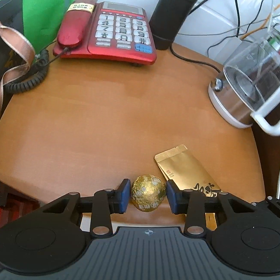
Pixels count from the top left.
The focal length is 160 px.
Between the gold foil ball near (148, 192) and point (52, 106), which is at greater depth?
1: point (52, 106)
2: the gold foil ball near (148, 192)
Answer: 1
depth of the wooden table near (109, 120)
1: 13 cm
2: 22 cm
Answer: 2
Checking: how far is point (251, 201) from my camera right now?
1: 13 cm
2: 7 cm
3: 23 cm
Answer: 3
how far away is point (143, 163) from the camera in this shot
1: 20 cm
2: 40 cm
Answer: 1
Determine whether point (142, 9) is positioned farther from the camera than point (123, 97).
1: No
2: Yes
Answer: 2
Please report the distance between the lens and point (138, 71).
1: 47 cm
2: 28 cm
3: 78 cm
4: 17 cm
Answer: 2
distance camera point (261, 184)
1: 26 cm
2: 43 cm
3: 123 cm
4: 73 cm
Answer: 1
